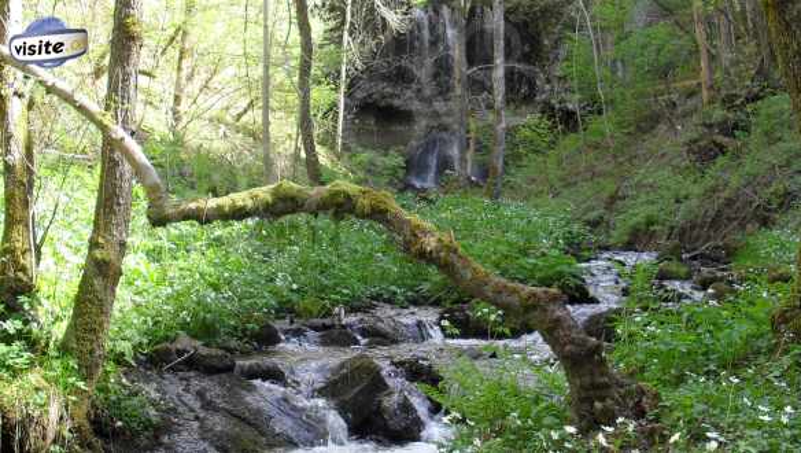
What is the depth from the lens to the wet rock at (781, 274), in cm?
996.9
